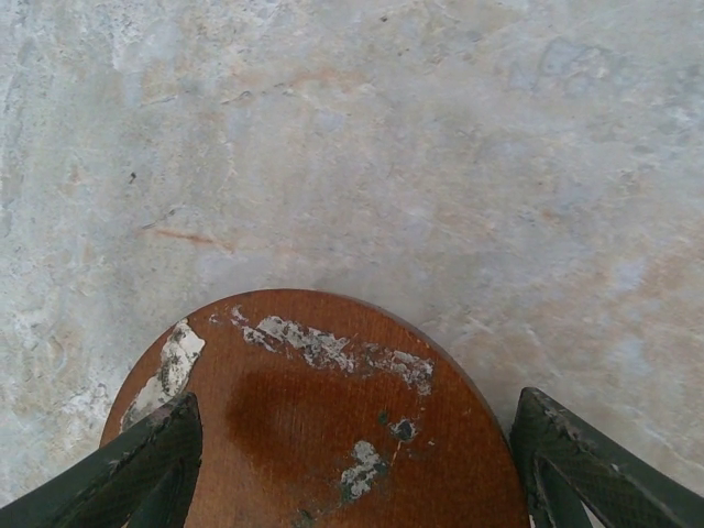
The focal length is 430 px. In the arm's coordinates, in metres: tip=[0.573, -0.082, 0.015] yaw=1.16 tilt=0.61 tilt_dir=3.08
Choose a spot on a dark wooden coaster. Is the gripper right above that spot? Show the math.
Dark wooden coaster: at (319, 440)
Going straight down, the gripper lands at: (356, 414)
Error right in the image: about -0.007 m
Error up in the image: about -0.005 m
Image right, in the arm's axes = (cos(yaw), sin(yaw)) = (cos(1.16), sin(1.16)) = (0.399, 0.917)
Image up, in the arm's axes = (-sin(yaw), cos(yaw)) = (-0.917, 0.399)
Move = error right * image right + error up * image up = -0.007 * (0.399, 0.917) + (-0.005) * (-0.917, 0.399) = (0.002, -0.008) m
New position = tip + move = (0.573, -0.082) + (0.002, -0.008) = (0.575, -0.090) m
Distance to move = sqrt(0.002^2 + (-0.008)^2) = 0.008 m
Lined up (within 0.02 m)? 0.008 < 0.02, so yes
